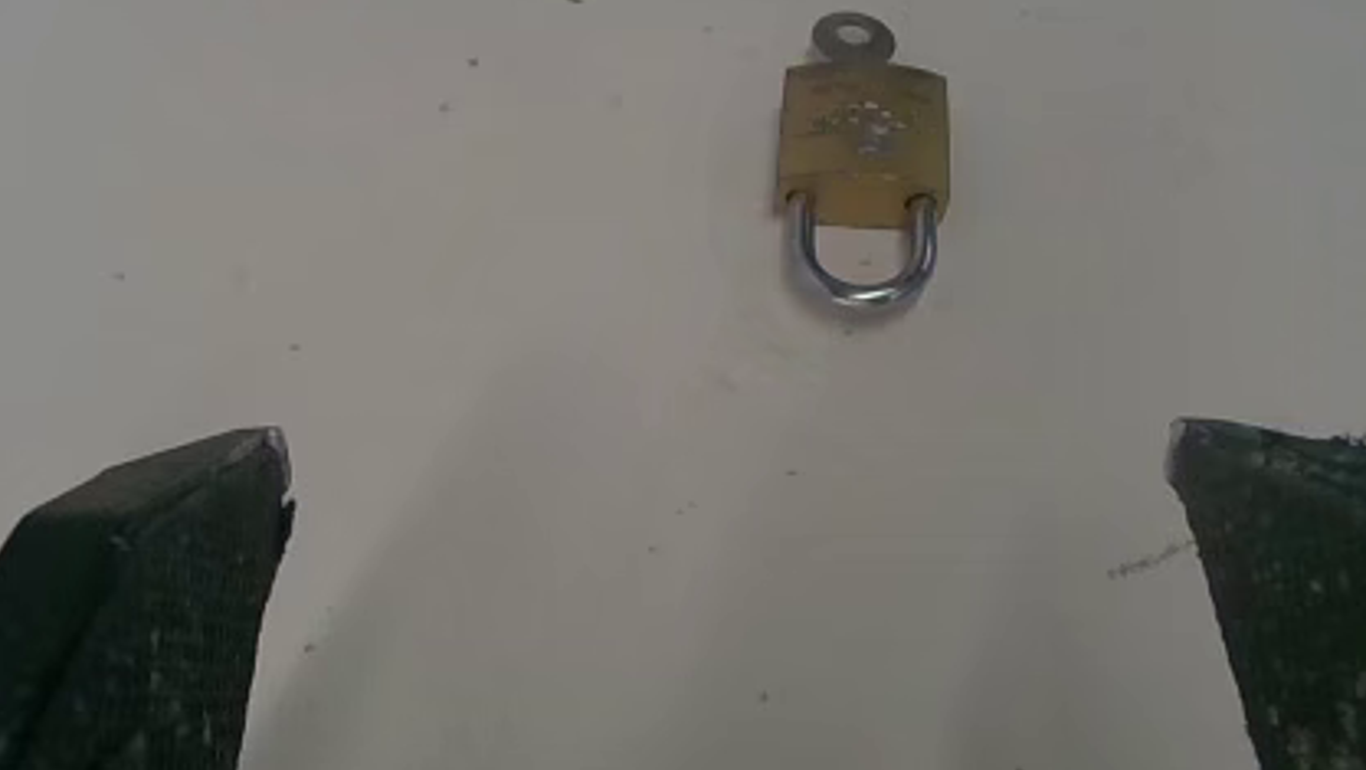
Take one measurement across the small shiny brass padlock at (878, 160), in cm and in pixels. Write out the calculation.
True span ≈ 2.3 cm
Endpoints: (781, 160), (948, 160)
Span in pixels = 948 - 781 = 167 px
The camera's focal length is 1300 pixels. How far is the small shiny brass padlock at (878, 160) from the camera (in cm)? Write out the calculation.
Depth = focal length · true span / span in pixels = 1300 · 2.3 / 167 = 17.9 cm
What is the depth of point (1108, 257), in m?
0.17
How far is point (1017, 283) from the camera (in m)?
0.17
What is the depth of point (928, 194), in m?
0.18
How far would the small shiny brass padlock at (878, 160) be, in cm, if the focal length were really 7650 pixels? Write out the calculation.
Depth = focal length · true span / span in pixels = 7650 · 2.3 / 167 = 105.4 cm
